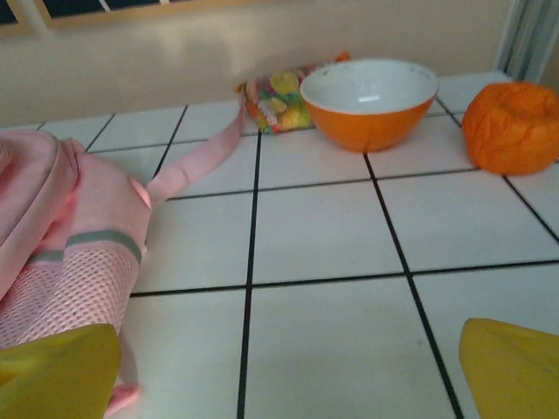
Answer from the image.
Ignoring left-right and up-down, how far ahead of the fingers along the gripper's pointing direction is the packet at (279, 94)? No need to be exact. about 13 in
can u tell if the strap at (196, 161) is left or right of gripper left
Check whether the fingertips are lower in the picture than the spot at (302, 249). yes
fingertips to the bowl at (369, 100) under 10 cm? no
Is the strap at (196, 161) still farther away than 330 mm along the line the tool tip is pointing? no
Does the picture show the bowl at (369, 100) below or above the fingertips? above
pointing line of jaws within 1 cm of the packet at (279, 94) no
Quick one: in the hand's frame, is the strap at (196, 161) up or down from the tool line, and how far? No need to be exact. down 1 in
